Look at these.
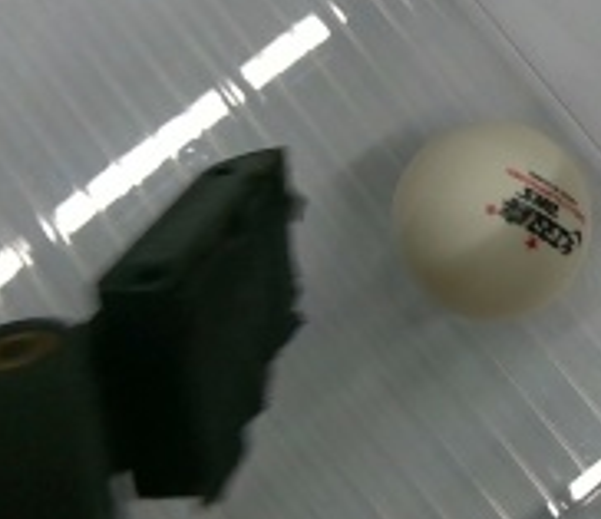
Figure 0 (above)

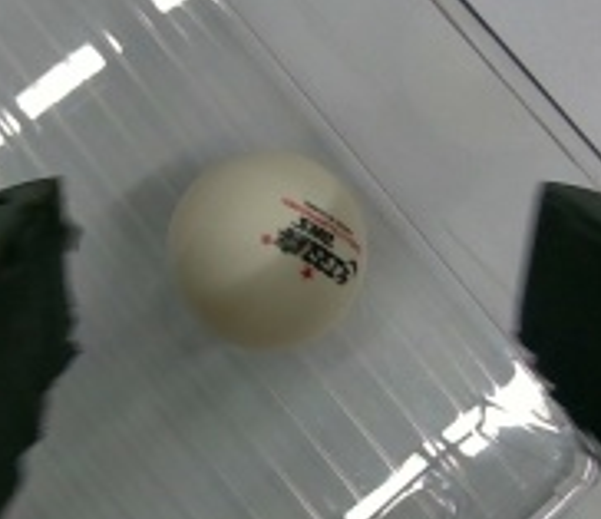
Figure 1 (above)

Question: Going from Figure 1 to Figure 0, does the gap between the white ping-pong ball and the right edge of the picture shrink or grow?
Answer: Shrink.

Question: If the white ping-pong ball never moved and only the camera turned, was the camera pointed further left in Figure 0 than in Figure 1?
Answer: Yes.

